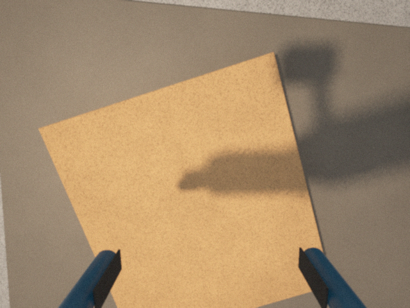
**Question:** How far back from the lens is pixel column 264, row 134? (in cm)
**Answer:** 24.7

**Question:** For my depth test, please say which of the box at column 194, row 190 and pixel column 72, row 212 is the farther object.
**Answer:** pixel column 72, row 212

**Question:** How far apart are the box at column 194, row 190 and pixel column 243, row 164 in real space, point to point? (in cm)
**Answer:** 5.5

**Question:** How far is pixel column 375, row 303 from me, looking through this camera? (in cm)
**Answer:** 32.9

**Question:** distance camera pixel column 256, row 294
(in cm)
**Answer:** 28.1

